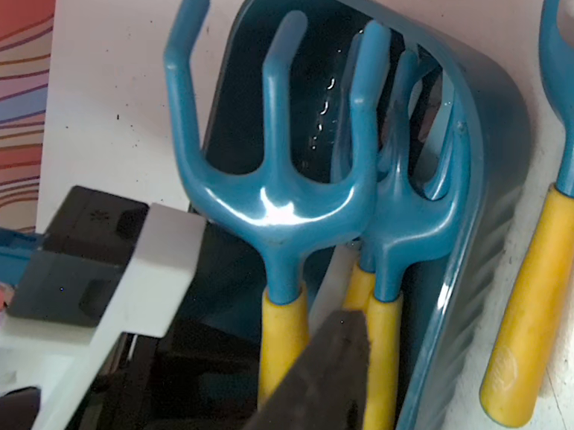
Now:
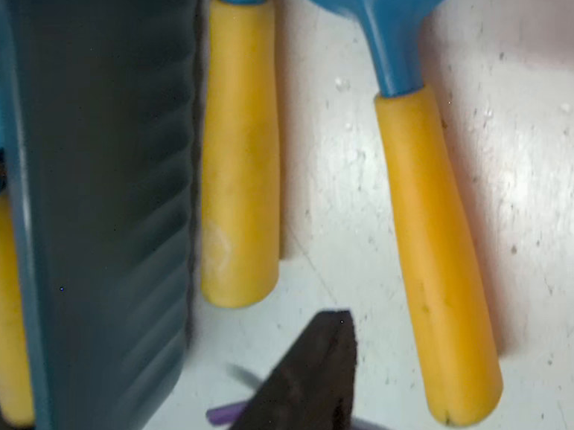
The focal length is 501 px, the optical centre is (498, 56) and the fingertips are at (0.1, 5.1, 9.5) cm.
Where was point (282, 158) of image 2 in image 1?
[560, 312]
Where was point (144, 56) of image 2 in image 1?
[495, 218]
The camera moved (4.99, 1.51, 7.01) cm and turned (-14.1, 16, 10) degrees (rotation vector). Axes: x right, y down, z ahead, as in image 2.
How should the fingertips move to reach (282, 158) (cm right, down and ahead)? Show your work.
Same point in image 1: (560, 312)
Lens distortion: small
Without the rotation = (560, 312) rotated by (14.1, -16, -10) degrees = (450, 169)
Shift in x = 450 − 282 = 168 px
Pixels from centre = 450 − 498 = -48 px
Depth = (focal length × move right − pixels from centre × move ahead) / shift = (501 × 4.99 − (-48) × 7.01) / 168 = (2499.99 − (-336.48)) / 168 = 2836.47 / 168 = 16.9 cm
Right of the camera ≈ -7.3 cm
Down from the camera ≈ 3.2 cm
From the fingertips = (right, down, depth) − fingertips = (-7.3, 3.2, 16.9) − (0.1, 5.1, 9.5) = (-7.4, -1.9, 7.4) cm
Between the fingers? no
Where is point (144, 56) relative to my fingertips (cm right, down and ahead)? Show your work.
Same point in image 1: (495, 218)
Lens distortion: small
Without the rotation = (495, 218) rotated by (14.1, -16, -10) degrees = (372, 103)
Shift in x = 372 − 144 = 228 px
Pixels from centre = 372 − 498 = -126 px
Depth = (focal length × move right − pixels from centre × move ahead) / shift = (501 × 4.99 − (-126) × 7.01) / 228 = (2499.99 − (-883.26)) / 228 = 3383.25 / 228 = 14.8 cm
Right of the camera = (x − centre x) × depth / focal length = (144 − 498) × 14.8 / 501 = -10.5 cm
Down from the camera = (y − centre y) × depth / focal length = (56 − 56) × 14.8 / 501 = 0.0 cm
From the fingertips = (right, down, depth) − fingertips = (-10.5, 0.0, 14.8) − (0.1, 5.1, 9.5) = (-10.6, -5.1, 5.3) cm
Between the fingers? no
